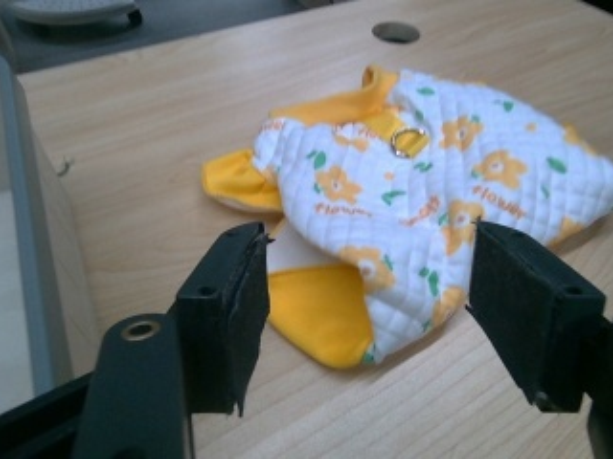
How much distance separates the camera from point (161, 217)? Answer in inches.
10.3in.

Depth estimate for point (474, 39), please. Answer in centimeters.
41.0cm.

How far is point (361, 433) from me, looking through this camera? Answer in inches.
7.1in.

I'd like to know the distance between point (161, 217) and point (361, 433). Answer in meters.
0.170m.

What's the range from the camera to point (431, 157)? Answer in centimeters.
25.9cm.

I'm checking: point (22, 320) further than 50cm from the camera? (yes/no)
No.

